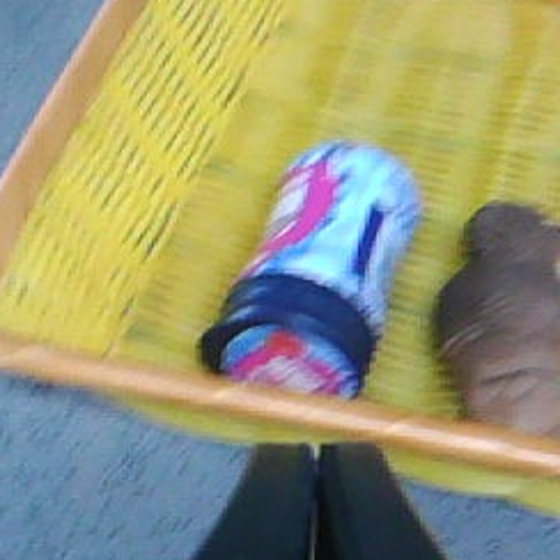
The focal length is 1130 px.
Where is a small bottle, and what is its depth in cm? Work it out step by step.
Pixel: (299, 329)
Edge pixels: (261, 245), (386, 296)
Apparent size = sqrt((386 - 261)^2 + (296 - 245)^2) = 135 px
Actual size: about 4.1 cm
Distance from the camera = focal length * actual size / apparent size = 1130 * 4.1 / 135 = 34.3 cm
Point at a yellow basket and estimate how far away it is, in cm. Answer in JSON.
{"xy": [278, 19], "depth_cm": 48.0}
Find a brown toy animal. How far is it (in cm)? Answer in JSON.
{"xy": [512, 333], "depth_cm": 34.2}
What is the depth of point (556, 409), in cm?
32.9
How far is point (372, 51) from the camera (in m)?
0.469
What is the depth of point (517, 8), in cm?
48.8
